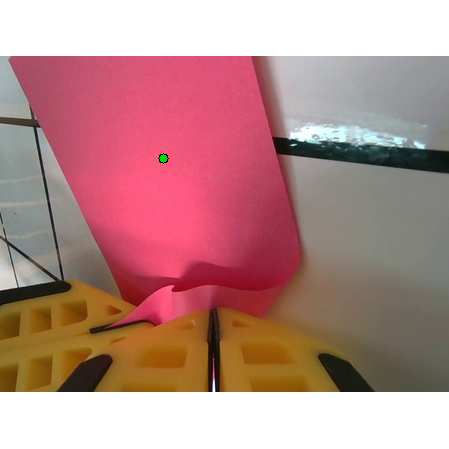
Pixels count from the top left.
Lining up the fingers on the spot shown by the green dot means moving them 0.02 m left and 0.05 m up.
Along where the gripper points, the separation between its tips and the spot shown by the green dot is 0.03 m.
